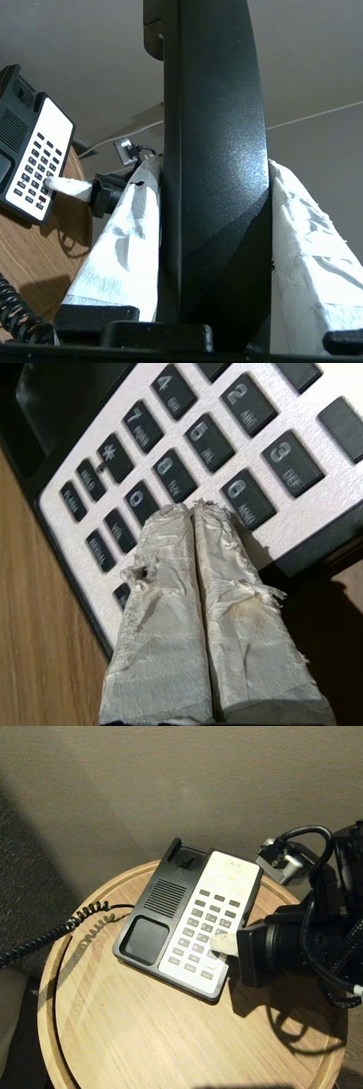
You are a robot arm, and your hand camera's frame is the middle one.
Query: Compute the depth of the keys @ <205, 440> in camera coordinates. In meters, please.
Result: 0.132
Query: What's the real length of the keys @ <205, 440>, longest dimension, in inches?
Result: 0.6
